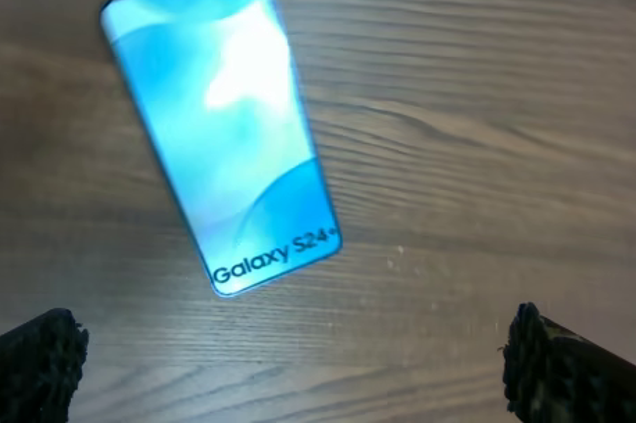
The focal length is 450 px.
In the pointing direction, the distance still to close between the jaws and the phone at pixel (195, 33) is 14.4 centimetres.
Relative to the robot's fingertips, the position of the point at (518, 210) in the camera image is higher.
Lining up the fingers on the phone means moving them 4.8 centimetres to the left and 3.9 centimetres up.
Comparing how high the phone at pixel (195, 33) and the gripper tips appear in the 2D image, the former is higher.
